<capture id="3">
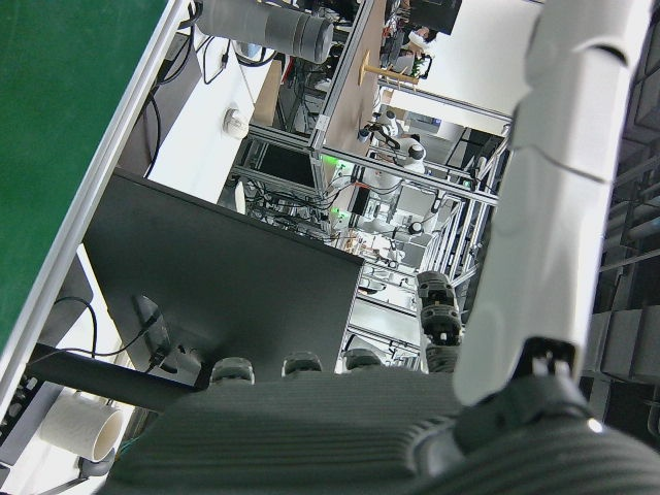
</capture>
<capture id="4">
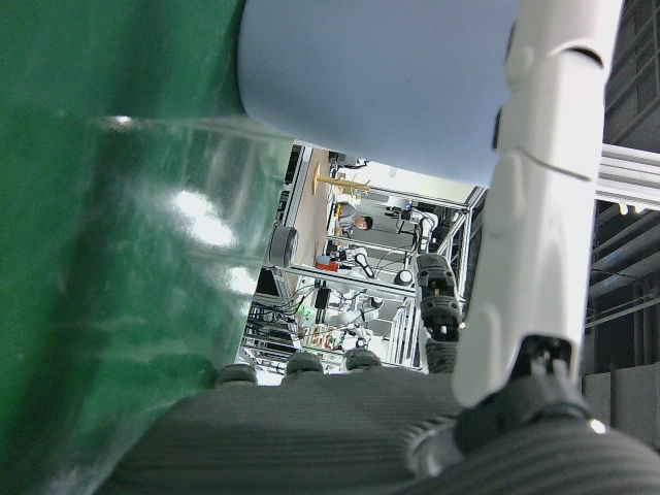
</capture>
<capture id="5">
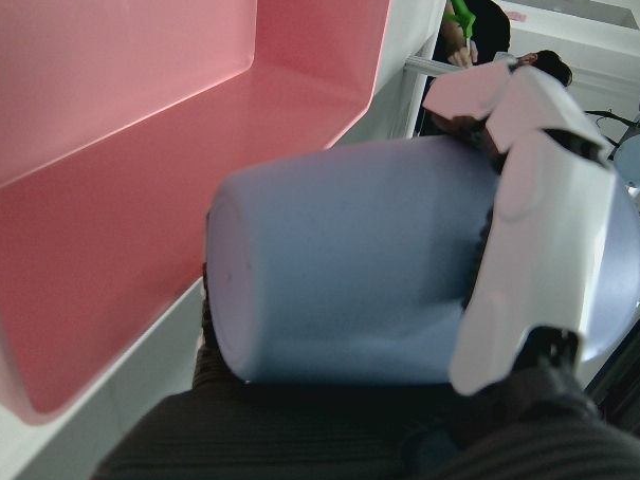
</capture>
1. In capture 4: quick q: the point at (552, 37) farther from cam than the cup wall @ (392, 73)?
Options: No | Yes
No
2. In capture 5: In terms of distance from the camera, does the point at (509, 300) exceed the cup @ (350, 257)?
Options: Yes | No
No
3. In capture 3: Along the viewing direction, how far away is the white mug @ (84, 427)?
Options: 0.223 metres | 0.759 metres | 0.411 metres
0.759 metres
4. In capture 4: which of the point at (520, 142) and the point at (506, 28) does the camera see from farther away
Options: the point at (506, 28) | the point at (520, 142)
the point at (506, 28)
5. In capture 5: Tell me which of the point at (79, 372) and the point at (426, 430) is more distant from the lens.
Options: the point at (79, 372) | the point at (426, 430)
the point at (79, 372)
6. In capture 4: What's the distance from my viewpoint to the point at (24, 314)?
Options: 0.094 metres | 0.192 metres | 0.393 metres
0.094 metres
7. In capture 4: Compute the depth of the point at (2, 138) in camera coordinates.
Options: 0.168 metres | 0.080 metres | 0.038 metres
0.080 metres
